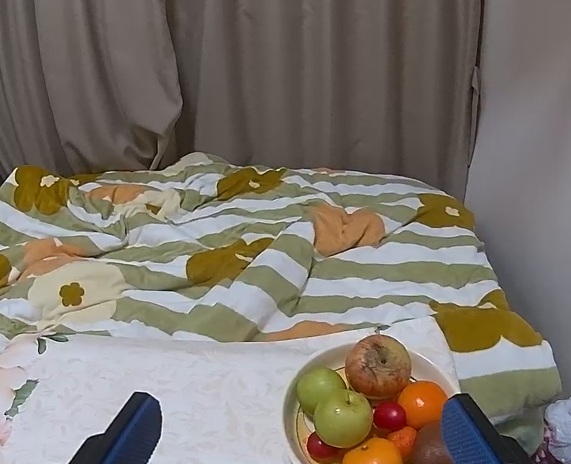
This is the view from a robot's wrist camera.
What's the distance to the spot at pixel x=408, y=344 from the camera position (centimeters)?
44.1 cm
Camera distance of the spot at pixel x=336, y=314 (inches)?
28.8 in
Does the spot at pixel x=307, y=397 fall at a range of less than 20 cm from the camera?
no
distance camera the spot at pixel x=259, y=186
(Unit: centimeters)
127.9 cm
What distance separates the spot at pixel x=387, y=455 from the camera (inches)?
10.5 in
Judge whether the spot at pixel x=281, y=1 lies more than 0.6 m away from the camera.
yes
